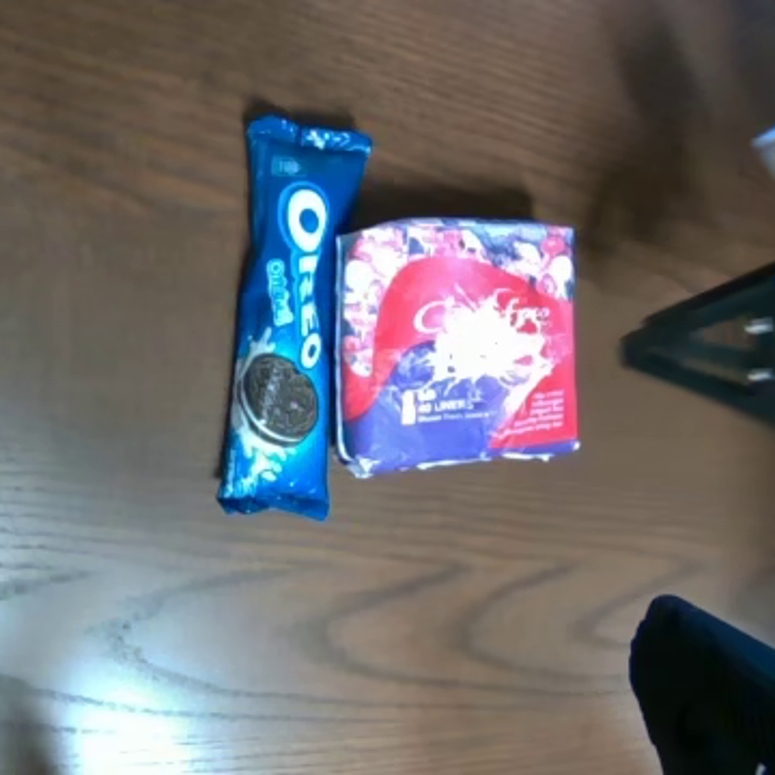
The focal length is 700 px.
<question>Along the direction of approach, how far does the red-and-purple packet at [455, 287] lie ahead of the tips? Give it in millimeters. Tell me briefly.</question>
<answer>254 mm in the pointing direction.</answer>
<question>Does reaching the red-and-purple packet at [455, 287] mean moving the hand left or right? Tell me briefly.</question>
<answer>Pretty sure it's right.</answer>
